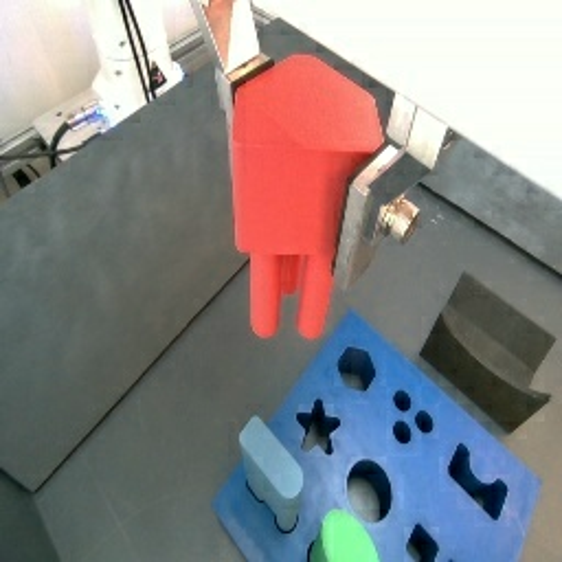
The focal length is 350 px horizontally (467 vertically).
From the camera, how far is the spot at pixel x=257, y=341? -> I'd estimate 46.4 cm.
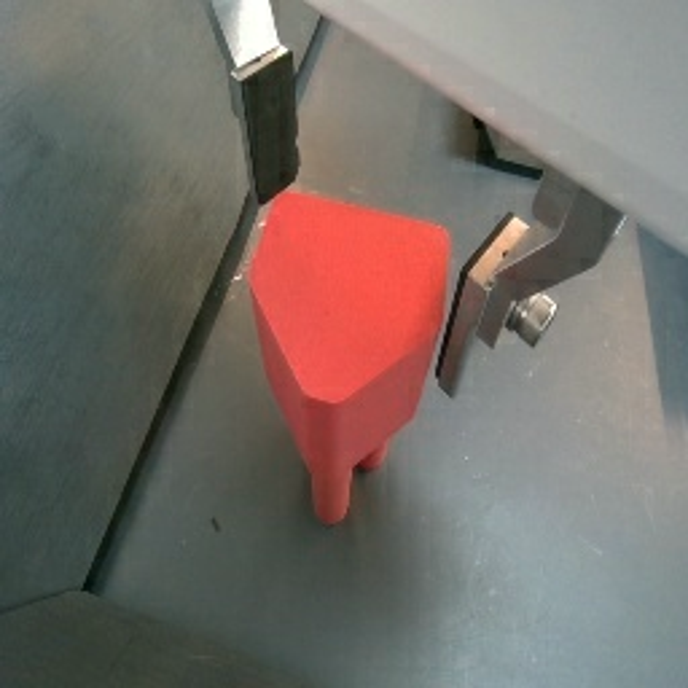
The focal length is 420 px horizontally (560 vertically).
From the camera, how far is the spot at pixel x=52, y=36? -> I'd estimate 18.9 cm.
